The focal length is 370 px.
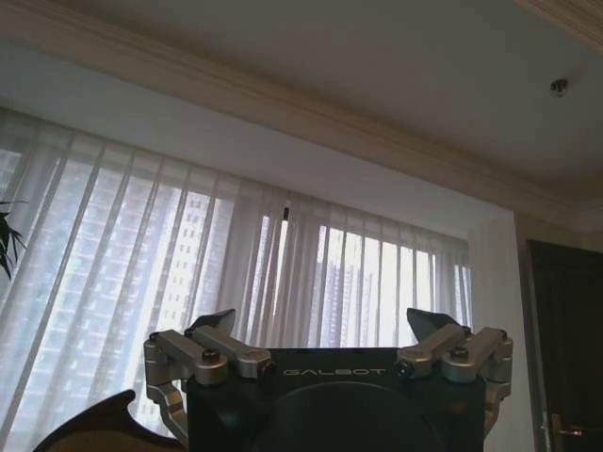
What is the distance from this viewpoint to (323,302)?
9.271 feet

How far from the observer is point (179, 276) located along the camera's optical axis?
244.7 centimetres

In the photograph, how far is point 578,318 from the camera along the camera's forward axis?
225.4cm

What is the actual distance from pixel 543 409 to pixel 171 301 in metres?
2.270

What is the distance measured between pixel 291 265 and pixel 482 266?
1.401m

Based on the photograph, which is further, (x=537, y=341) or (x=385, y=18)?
(x=537, y=341)

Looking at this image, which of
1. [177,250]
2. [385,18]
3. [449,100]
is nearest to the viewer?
[385,18]

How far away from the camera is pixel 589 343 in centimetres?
221.3

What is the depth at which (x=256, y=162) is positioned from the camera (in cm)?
241.4

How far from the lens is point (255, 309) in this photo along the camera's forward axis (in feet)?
8.512

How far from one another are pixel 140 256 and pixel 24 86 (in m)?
1.107

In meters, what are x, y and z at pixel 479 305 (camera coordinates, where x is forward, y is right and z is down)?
(2.650, 1.265, 0.540)

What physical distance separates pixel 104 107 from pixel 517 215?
106.08 inches

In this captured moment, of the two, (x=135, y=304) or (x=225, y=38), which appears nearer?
(x=225, y=38)

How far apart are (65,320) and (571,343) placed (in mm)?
2969

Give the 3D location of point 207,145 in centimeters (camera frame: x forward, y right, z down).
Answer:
(229.3, -58.5, -52.4)

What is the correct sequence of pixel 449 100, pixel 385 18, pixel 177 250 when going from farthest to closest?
pixel 177 250, pixel 449 100, pixel 385 18

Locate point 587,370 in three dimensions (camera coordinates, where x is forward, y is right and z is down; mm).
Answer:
(2146, 1659, 818)

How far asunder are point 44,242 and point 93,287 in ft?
1.287

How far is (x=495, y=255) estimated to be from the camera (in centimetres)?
260.8

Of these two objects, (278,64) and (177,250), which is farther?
(177,250)

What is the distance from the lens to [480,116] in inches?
80.49

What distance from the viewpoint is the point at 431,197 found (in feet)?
8.299
